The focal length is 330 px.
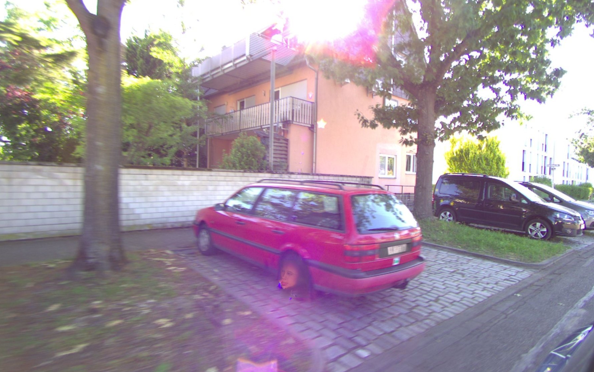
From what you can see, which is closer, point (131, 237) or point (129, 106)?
point (131, 237)

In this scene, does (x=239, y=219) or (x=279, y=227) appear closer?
(x=279, y=227)

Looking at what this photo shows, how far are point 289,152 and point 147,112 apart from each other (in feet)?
24.3

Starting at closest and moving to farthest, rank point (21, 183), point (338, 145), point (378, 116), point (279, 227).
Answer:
point (279, 227), point (21, 183), point (378, 116), point (338, 145)

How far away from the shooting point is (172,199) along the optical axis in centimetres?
811

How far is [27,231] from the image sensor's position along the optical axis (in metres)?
6.29

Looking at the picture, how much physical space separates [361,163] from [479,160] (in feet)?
30.5

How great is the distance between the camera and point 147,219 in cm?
774

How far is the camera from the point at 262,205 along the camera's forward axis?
16.0ft

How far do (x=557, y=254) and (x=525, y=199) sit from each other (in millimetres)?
3218

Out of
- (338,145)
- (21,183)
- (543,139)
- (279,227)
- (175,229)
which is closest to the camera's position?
(279,227)

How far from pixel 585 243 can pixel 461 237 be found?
3.92 m

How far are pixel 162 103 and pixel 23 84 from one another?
10.9 ft

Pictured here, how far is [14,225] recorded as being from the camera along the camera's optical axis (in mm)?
6167

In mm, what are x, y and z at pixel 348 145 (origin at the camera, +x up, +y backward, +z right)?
(1948, -16729, 2576)

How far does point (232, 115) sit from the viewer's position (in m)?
18.8

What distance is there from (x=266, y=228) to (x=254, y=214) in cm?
40

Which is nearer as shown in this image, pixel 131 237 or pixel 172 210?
pixel 131 237

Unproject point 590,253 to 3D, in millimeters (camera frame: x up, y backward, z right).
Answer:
(-1553, -7990, 7006)

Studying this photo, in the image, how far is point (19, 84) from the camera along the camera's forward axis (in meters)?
7.66

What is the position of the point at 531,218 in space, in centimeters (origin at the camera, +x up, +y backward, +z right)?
(-93, -1009, 708)

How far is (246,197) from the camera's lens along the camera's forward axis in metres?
5.30

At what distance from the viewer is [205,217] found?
6143 mm
